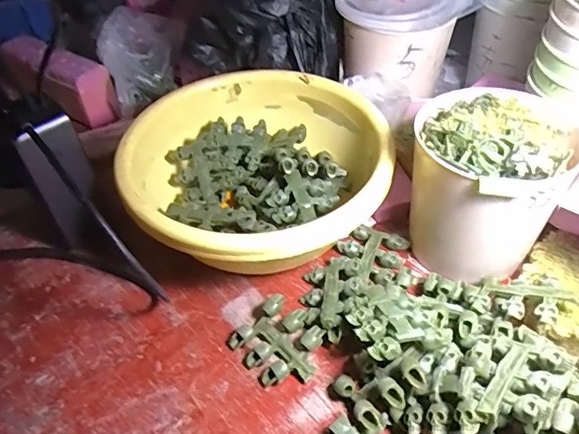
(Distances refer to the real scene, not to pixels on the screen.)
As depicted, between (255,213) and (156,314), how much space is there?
0.124 m

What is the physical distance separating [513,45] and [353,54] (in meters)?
0.157

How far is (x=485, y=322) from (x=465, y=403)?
0.279ft

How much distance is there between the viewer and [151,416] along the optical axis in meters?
0.335

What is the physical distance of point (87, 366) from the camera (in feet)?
1.182

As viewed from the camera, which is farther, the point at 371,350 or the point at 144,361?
the point at 144,361

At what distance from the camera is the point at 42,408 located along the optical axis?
0.339 meters

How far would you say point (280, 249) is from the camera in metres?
0.346

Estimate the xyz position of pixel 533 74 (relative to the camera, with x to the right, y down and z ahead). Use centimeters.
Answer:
(19.5, -11.4, 39.4)

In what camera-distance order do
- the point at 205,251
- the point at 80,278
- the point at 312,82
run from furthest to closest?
the point at 312,82, the point at 80,278, the point at 205,251

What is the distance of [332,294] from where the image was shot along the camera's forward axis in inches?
14.74

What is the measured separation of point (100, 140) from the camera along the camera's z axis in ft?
1.878

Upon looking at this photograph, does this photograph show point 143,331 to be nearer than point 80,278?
Yes

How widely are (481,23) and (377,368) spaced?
0.379 m

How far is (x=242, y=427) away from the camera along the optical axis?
0.329 meters

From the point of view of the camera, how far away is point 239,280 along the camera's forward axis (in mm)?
415

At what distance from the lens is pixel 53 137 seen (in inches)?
14.59

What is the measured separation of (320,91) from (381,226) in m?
0.142

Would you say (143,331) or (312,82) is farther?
(312,82)

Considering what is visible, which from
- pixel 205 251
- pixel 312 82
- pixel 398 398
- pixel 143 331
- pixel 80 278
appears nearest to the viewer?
pixel 398 398

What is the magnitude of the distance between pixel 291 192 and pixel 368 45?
0.602ft

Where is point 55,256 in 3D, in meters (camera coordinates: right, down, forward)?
(-0.208, 0.035, 0.430)

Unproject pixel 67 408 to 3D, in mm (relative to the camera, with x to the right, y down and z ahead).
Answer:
(-156, 135, 340)
